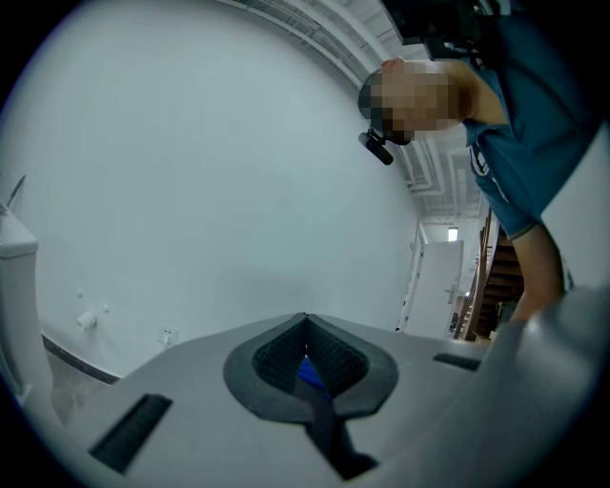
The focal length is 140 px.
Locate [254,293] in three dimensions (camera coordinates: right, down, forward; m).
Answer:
(-0.218, 0.213, 0.590)

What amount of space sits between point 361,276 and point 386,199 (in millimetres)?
841

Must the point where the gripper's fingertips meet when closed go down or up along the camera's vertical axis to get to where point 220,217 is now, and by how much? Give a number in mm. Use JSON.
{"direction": "up", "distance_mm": 155}

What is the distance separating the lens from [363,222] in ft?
3.497

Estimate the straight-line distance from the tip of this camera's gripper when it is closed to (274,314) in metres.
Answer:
0.631

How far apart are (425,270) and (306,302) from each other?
3234 mm

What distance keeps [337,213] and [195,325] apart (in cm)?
93.2

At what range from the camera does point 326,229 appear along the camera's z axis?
0.833 metres

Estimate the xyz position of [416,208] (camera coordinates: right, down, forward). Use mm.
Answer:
(1943, -626, 2090)

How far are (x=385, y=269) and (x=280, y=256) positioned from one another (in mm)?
1215

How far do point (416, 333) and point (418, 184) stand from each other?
2813 mm

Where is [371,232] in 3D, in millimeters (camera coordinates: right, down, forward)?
(566, -103, 1144)

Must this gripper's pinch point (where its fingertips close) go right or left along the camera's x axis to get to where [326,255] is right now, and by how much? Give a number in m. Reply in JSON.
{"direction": "right", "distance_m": 0.125}

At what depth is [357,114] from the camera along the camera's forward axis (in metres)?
1.011

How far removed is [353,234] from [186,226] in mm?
952

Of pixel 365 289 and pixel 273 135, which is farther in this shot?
pixel 365 289

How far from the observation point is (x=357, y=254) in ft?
3.410

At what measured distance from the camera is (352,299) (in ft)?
3.403

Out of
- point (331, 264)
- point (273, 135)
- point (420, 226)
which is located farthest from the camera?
point (420, 226)

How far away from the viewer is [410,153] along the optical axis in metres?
1.435

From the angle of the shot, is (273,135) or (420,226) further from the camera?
(420,226)

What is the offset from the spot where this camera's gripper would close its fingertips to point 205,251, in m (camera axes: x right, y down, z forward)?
(-0.375, -0.028, 0.365)

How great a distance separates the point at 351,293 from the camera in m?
1.019

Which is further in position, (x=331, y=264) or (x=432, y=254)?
(x=432, y=254)

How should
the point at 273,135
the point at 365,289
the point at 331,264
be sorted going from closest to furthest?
the point at 273,135
the point at 331,264
the point at 365,289

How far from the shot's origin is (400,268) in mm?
1696

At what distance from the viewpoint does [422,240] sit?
2.788 m
